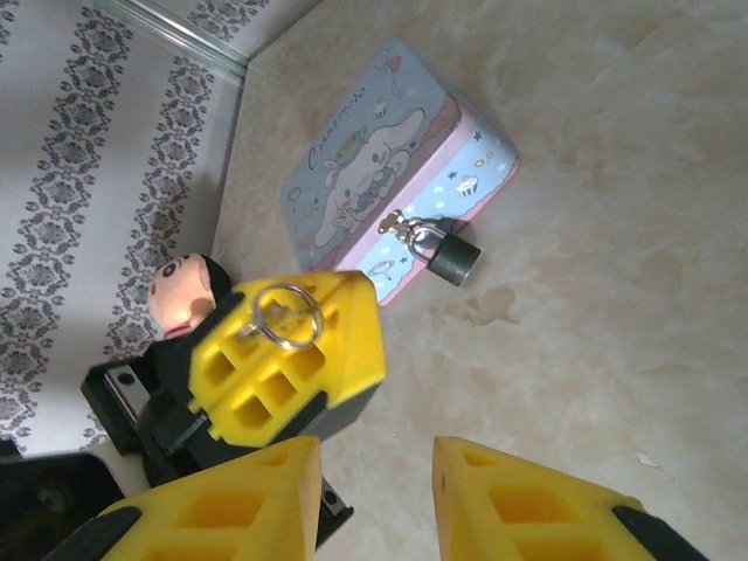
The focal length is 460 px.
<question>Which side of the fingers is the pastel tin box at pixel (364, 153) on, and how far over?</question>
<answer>left: 0.7 cm</answer>
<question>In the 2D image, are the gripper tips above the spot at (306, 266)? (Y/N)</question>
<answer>N</answer>
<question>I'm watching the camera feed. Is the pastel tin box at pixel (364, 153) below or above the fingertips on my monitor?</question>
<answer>above</answer>
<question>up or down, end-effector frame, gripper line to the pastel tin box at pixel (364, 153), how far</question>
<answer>up: 1.2 cm</answer>
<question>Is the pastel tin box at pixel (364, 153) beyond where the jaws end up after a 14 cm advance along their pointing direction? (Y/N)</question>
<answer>Y</answer>
